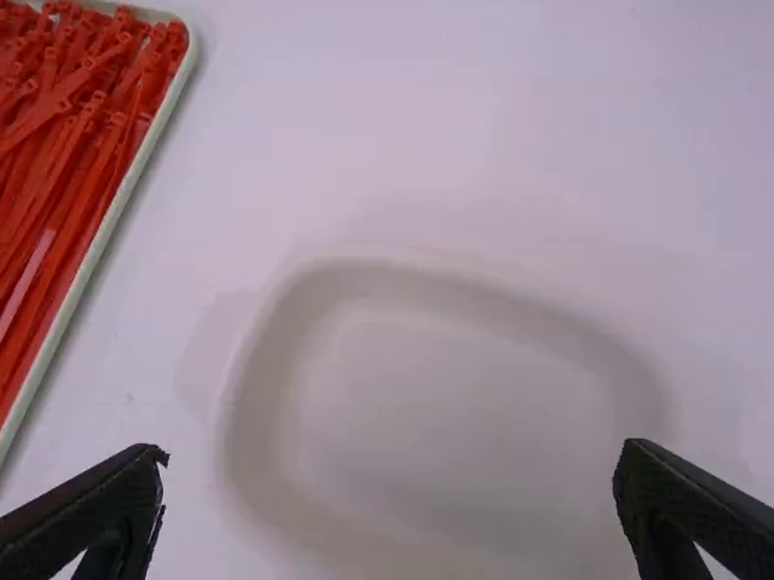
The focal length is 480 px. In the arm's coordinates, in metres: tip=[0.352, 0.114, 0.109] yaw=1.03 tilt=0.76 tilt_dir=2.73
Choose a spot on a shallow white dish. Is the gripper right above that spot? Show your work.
Shallow white dish: pixel (446, 399)
Where the gripper would land: (429, 452)
Offset right in the image: about 0.009 m
Offset up in the image: about 0.025 m
Image right, in the arm's axes = (cos(yaw), sin(yaw)) = (cos(1.03), sin(1.03)) = (0.515, 0.857)
Image up, in the arm's axes = (-sin(yaw), cos(yaw)) = (-0.857, 0.515)
Move = offset right * image right + offset up * image up = 0.009 * (0.515, 0.857) + 0.025 * (-0.857, 0.515) = (-0.017, 0.021) m
Goal = tip + move = (0.352, 0.114) + (-0.017, 0.021) = (0.335, 0.135) m
Length of the move = sqrt((-0.017)^2 + 0.021^2) = 0.027 m
Lined up (within 0.02 m)? 0.027 >= 0.02, so no
